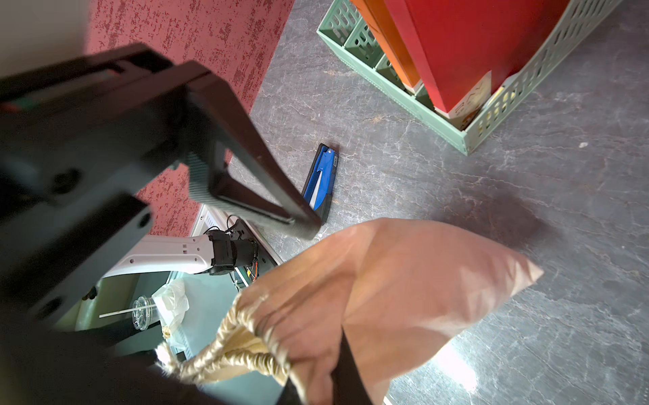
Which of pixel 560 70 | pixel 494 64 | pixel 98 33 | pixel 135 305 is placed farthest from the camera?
pixel 135 305

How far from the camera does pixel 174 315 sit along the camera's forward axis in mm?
744

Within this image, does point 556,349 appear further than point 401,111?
No

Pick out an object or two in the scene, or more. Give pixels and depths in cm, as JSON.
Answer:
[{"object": "blue stapler", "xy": [321, 183], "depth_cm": 45.9}, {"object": "green slotted crate", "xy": [433, 120], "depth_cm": 31.1}]

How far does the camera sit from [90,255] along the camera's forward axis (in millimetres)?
86

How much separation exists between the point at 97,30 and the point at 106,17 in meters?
0.030

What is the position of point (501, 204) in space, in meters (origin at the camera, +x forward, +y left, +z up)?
(0.310, -0.247, -0.008)

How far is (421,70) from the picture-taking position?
0.679 ft

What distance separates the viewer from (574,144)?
27.4 cm

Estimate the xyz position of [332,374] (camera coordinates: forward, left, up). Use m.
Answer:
(0.069, -0.004, -0.050)

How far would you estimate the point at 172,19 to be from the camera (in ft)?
1.670

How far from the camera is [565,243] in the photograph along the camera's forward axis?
0.271 m

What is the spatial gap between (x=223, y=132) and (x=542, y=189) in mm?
374

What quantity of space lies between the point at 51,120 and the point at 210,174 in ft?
0.197

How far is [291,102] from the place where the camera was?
1.877 ft

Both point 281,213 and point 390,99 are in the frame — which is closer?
point 281,213

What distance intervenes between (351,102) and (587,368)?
0.480m

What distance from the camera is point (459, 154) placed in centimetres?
34.5
